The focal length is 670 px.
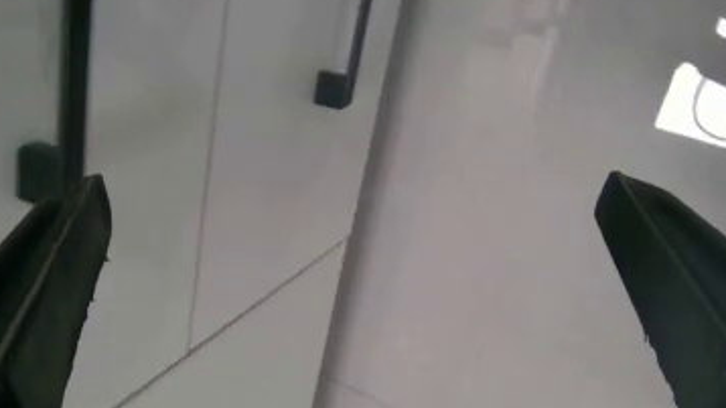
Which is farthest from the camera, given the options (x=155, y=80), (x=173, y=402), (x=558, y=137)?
(x=558, y=137)

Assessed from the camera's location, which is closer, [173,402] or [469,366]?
[173,402]

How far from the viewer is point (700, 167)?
556 mm

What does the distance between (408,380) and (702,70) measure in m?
0.414

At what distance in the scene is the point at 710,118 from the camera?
54.7 cm

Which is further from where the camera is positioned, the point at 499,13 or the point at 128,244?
the point at 499,13

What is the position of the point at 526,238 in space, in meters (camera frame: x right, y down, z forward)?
(0.150, 0.032, 0.639)

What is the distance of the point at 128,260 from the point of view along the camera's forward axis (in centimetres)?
26.9

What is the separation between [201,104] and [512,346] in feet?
1.589

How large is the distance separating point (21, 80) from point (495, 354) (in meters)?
0.570

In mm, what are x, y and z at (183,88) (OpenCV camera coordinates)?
(-71, -46, 259)

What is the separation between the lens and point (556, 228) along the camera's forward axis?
24.53 inches

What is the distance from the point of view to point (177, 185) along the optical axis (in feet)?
0.912

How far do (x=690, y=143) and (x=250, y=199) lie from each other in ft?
1.276

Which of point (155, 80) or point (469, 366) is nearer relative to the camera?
point (155, 80)

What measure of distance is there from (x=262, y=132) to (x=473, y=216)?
37.5 cm

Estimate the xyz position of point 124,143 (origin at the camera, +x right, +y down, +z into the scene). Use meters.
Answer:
(-0.089, -0.023, 0.243)

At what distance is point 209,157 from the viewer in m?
0.291

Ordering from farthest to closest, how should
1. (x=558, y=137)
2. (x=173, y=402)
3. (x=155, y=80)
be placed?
(x=558, y=137)
(x=173, y=402)
(x=155, y=80)

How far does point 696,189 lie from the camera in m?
0.561

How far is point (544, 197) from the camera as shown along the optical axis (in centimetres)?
62.3

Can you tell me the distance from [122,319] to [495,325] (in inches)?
18.32

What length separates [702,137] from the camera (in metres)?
0.551
